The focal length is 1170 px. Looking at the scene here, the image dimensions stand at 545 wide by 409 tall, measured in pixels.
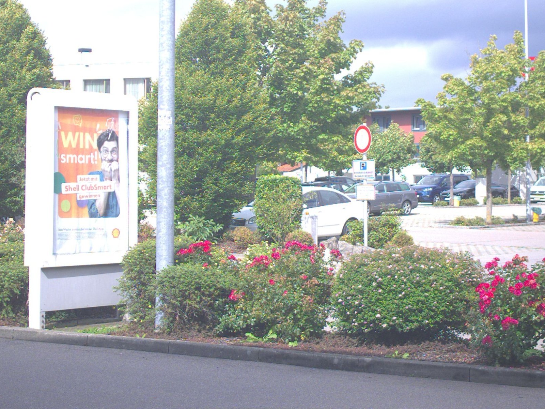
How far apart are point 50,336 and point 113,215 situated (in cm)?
222

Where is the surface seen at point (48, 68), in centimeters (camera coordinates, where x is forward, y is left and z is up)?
(3304, 634, 383)

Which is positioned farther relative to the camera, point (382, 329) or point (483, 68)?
point (483, 68)

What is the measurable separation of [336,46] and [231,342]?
20.4m

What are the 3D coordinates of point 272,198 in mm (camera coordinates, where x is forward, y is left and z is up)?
(26233, 6, 137)

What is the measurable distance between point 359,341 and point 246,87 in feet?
54.7

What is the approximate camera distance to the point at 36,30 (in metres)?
33.3

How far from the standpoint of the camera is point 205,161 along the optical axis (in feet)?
86.7

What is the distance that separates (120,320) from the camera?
46.6ft

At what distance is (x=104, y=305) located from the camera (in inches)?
535

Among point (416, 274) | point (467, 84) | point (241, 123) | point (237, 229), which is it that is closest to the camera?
point (416, 274)

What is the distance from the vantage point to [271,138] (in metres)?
27.3

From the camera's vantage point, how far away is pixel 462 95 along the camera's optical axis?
133 feet

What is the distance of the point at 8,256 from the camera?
47.1 ft

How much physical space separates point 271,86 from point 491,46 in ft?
39.3

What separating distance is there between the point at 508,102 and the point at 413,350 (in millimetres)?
28884

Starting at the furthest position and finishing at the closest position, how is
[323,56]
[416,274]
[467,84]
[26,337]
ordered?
[467,84]
[323,56]
[26,337]
[416,274]

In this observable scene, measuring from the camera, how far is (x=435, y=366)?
960 cm

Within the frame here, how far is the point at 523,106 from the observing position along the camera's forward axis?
4056 centimetres

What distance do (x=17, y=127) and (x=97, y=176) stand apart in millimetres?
19382

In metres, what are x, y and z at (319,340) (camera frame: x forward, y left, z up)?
(10.74, -0.43, -1.24)

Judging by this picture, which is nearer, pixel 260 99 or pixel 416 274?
pixel 416 274

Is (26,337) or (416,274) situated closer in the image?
(416,274)
